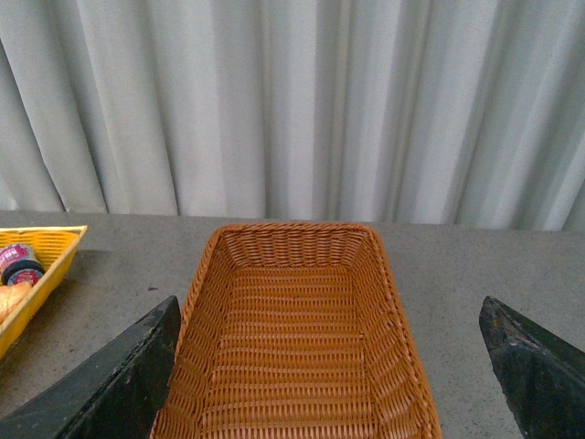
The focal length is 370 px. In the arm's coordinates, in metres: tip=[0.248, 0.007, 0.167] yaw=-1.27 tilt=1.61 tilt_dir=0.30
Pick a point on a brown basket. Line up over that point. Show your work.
Brown basket: at (295, 347)
Where the gripper would land: below the picture
Offset right in the picture ≈ -0.009 m
Offset up in the picture ≈ 0.231 m
Picture right, in the arm's axes = (cos(yaw), sin(yaw)) = (cos(-1.27), sin(-1.27)) = (0.296, -0.955)
Picture up, in the arm's axes = (-sin(yaw), cos(yaw)) = (0.955, 0.296)
Move = offset right * picture right + offset up * picture up = -0.009 * (0.296, -0.955) + 0.231 * (0.955, 0.296) = (0.218, 0.077) m
Goal = tip + move = (0.248, 0.007) + (0.218, 0.077) = (0.466, 0.084) m
Length of the move = sqrt(0.218^2 + 0.077^2) = 0.231 m
Lined up before moving (within 0.02 m)? 0.231 >= 0.02, so no
